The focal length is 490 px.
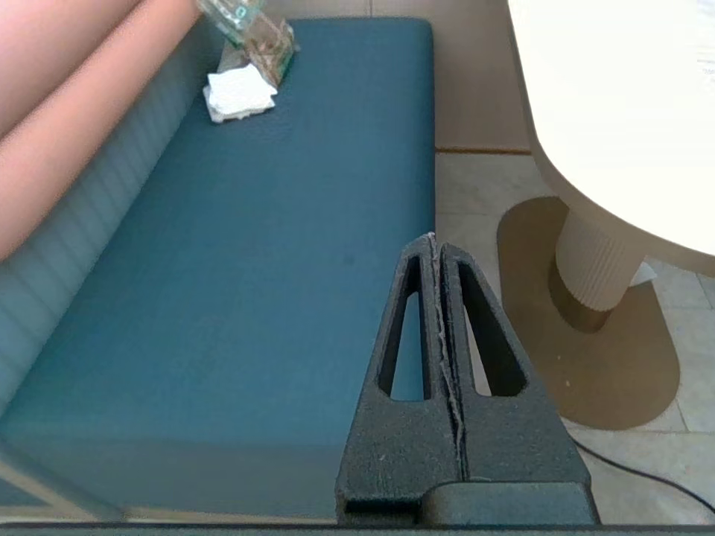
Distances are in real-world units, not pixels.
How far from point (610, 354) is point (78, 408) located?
962mm

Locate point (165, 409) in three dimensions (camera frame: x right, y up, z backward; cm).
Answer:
(-21.5, -16.0, -55.6)

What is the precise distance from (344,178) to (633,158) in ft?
1.680

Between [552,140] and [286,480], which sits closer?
[552,140]

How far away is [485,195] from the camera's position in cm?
141.5

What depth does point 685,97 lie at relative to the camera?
1.431 feet

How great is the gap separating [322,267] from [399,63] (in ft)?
2.055

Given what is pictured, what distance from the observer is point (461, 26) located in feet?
4.325

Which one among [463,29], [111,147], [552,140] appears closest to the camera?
[552,140]

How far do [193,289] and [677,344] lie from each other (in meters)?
0.993

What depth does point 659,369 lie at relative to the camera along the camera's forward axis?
969 mm

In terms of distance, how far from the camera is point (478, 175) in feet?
4.846

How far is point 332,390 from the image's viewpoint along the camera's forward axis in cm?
56.0

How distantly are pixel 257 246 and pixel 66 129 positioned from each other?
0.894ft

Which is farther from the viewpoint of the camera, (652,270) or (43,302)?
(652,270)

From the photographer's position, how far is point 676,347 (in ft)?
3.307

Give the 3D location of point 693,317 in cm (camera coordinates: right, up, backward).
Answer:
(76.5, -11.3, -105.2)

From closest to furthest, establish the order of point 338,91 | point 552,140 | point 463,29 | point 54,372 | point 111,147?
point 552,140 < point 54,372 < point 111,147 < point 338,91 < point 463,29

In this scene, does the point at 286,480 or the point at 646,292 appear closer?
the point at 286,480

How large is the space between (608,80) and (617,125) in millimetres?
84

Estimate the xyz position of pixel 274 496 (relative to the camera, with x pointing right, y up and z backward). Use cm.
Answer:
(-11.5, -31.8, -67.4)

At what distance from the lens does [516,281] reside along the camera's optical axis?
115.0 cm

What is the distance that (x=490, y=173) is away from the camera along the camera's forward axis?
1485 mm
